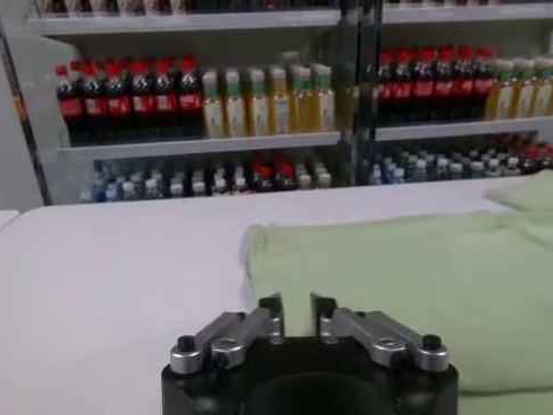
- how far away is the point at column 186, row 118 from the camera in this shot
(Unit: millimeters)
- around 1171 mm
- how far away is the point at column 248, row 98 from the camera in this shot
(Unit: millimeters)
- around 1188 mm
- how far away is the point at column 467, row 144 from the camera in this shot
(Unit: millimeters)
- around 1547 mm
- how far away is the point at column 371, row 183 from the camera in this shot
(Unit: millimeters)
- around 1208 mm
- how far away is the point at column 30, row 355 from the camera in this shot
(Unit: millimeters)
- around 268 mm
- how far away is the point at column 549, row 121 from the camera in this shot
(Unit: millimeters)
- around 1278 mm
